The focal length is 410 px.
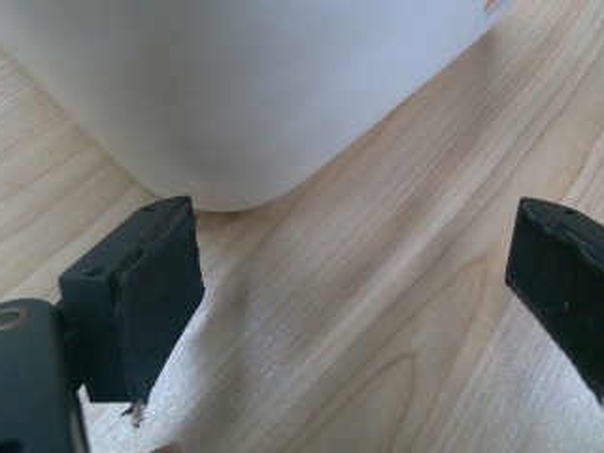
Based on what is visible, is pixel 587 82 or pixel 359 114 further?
pixel 587 82

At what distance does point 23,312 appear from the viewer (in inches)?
2.65

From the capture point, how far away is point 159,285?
3.15 inches

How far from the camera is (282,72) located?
3.37 inches

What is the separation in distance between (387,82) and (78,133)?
10.4 centimetres

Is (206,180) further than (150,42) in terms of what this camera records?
Yes

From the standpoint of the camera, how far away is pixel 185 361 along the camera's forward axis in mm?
112

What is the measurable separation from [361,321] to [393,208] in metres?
0.039

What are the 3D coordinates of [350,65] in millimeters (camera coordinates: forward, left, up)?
(100, -12, 40)

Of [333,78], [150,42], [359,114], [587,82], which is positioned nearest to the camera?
[150,42]

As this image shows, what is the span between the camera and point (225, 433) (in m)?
0.105

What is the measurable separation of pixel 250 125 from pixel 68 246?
0.071m

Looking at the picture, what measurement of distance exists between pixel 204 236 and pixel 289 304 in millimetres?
34

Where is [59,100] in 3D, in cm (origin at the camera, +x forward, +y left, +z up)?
(13.0, 7.5, 3.9)

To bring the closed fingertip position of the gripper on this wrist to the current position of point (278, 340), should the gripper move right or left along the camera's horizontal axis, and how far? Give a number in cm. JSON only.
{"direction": "left", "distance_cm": 2.4}

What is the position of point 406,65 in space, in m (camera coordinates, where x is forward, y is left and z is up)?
(0.125, -0.033, 0.050)

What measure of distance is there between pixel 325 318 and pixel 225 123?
2.38 inches

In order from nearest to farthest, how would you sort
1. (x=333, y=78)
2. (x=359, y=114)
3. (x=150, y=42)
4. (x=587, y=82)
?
(x=150, y=42) → (x=333, y=78) → (x=359, y=114) → (x=587, y=82)

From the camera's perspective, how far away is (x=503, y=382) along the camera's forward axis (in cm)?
11.0

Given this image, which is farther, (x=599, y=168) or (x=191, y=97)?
(x=599, y=168)

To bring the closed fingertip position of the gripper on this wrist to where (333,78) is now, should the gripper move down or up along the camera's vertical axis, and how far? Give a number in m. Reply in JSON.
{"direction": "up", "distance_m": 0.043}

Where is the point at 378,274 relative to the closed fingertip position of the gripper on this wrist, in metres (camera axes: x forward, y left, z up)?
(0.011, -0.006, -0.008)

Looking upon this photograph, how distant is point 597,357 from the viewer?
74 mm

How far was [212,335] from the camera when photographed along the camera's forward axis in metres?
0.115

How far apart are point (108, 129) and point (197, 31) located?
0.052 meters

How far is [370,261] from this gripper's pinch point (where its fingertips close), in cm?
1.4

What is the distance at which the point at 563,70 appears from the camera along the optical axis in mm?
159
